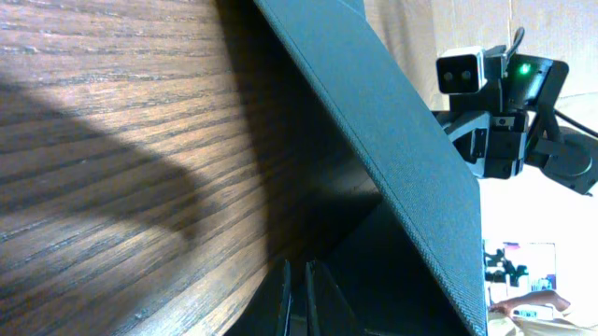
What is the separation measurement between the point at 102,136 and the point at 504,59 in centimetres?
33.3

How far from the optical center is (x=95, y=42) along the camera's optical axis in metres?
0.08

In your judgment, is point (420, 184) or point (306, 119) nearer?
point (420, 184)

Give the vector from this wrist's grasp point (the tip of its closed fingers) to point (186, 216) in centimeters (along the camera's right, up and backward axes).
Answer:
(-3.8, 1.8, -0.7)

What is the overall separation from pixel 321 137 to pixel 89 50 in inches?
5.23

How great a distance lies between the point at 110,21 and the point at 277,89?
81mm

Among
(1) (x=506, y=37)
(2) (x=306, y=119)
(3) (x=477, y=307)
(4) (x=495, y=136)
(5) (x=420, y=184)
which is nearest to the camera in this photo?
(3) (x=477, y=307)

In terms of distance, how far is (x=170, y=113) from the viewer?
0.10m

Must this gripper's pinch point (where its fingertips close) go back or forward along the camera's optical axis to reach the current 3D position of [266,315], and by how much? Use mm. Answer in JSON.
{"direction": "back", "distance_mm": 34}

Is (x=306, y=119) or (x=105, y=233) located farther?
(x=306, y=119)

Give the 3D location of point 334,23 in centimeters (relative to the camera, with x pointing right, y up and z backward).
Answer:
(1.8, 7.9, -16.5)

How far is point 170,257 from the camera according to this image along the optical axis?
9.6 cm

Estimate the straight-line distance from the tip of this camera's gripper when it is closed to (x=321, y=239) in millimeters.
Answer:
90

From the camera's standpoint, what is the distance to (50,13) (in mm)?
73

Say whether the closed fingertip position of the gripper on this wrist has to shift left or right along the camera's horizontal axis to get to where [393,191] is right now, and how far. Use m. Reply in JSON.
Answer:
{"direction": "right", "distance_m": 0.031}

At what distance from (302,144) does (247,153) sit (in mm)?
47

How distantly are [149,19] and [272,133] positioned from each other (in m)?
0.07

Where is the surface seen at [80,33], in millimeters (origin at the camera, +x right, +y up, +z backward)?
(-57, 35, -78)

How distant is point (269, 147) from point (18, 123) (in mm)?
92

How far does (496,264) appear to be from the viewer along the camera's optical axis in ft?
6.94

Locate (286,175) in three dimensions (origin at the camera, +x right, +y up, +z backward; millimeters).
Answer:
(-8, -4, -156)

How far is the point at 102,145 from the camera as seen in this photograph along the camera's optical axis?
0.265 feet

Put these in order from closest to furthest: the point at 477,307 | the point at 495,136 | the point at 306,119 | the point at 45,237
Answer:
the point at 45,237, the point at 477,307, the point at 306,119, the point at 495,136

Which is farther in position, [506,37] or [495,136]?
[506,37]

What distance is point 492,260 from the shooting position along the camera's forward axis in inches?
83.59

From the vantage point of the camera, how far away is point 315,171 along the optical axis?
182mm

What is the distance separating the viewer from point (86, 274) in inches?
2.97
